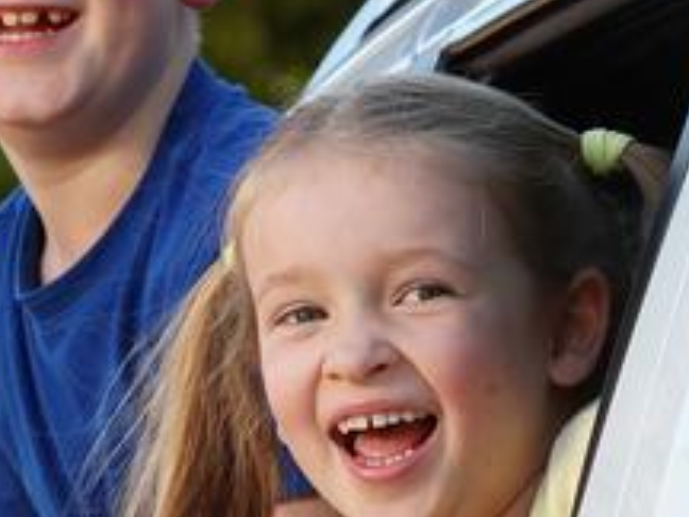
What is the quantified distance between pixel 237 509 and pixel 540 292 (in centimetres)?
42

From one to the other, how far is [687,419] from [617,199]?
0.65 meters

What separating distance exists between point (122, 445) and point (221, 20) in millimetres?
9597

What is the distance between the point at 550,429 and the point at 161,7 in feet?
2.88

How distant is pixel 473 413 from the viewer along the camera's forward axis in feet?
9.28

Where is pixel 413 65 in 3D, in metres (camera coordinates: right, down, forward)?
(0.06, -0.17, 3.56)

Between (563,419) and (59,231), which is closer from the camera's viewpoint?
(563,419)

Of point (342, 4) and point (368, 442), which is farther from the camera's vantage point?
point (342, 4)

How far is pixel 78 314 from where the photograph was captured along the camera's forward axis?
3658 millimetres

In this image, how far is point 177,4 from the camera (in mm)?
3709

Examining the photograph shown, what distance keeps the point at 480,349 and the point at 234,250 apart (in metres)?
0.34

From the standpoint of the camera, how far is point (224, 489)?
3.20 metres

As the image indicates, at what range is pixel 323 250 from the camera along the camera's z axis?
289 centimetres

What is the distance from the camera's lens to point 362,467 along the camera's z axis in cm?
286

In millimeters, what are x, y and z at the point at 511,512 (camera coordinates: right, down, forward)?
(117, 178, 2891)

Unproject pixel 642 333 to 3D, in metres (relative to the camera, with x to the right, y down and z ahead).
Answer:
(0.18, 0.05, 2.48)

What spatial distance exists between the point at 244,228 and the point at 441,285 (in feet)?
0.78

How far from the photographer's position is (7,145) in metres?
3.71

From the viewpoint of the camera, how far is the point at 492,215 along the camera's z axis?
2877mm

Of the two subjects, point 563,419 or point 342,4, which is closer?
point 563,419

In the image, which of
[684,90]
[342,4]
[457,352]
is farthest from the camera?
[342,4]

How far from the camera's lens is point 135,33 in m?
3.61

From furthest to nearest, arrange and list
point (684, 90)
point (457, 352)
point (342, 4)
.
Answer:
point (342, 4)
point (684, 90)
point (457, 352)
